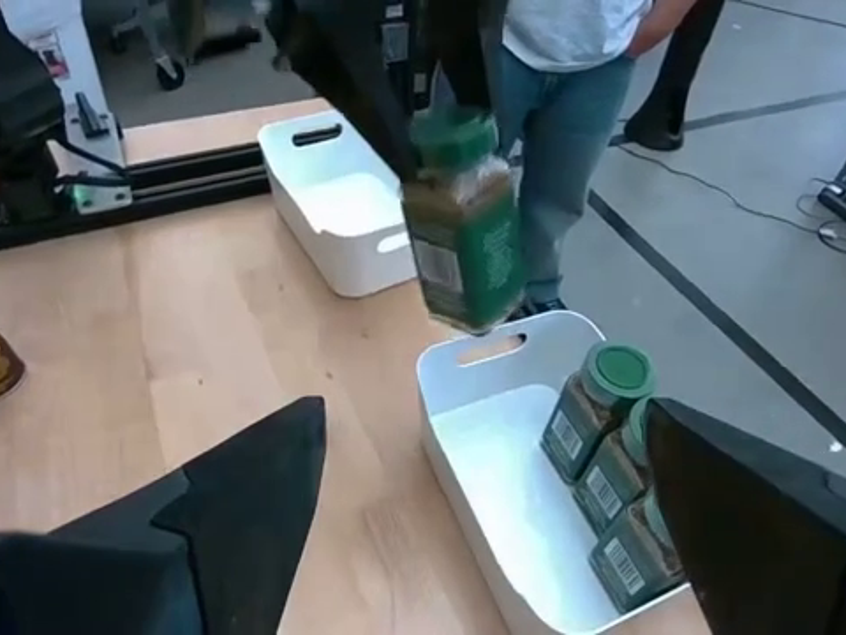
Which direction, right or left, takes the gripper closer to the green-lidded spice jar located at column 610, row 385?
right
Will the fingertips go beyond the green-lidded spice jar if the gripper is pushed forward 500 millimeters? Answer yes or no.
yes
